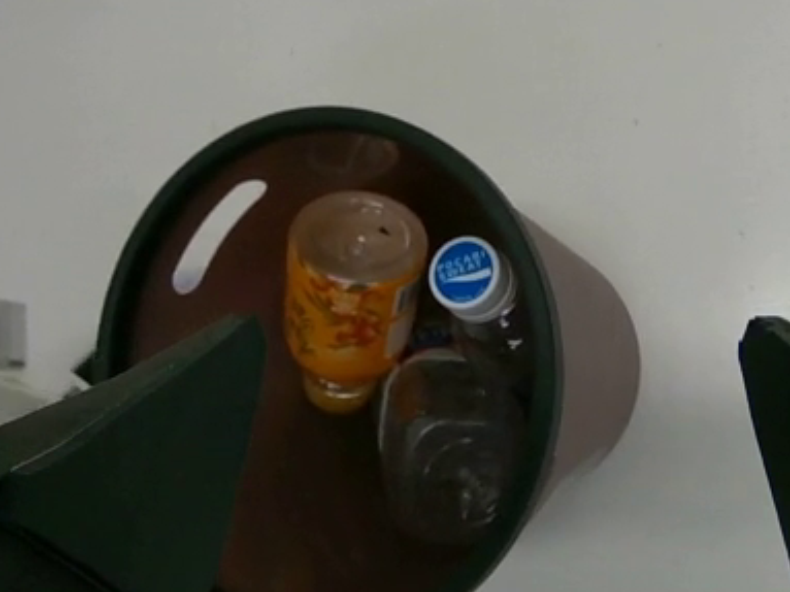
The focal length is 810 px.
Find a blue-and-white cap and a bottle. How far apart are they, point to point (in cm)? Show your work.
Blue-and-white cap: at (469, 279), depth ≈ 31.2 cm
Bottle: at (355, 240), depth ≈ 37.1 cm
Difference in the image plane ≈ 5.7 cm
Depth difference = 37.1 - 31.2 = 5.9 cm
Total distance = sqrt(difference in the image plane^2 + depth difference^2) = sqrt(5.7^2 + 5.9^2) = 8.2 cm
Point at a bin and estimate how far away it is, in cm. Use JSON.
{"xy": [318, 578], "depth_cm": 32.4}
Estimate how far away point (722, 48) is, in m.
0.513
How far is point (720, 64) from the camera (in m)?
0.511
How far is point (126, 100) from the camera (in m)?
0.673
